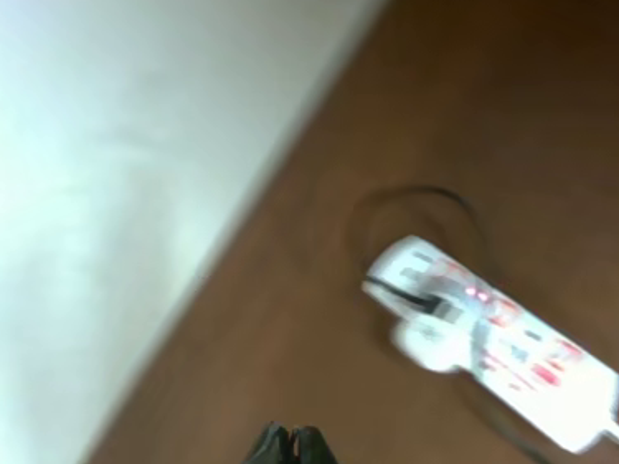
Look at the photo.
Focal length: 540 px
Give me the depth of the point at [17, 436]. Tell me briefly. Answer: The depth is 21.4 inches.
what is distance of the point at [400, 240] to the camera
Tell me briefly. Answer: About 20.0 inches.
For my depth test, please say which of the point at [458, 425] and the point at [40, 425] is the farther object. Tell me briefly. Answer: The point at [40, 425] lies farther out.
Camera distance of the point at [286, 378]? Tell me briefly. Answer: Maybe 20.9 inches.
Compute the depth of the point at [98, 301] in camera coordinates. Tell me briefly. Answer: Depth: 20.8 inches.
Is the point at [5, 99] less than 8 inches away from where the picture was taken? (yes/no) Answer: no
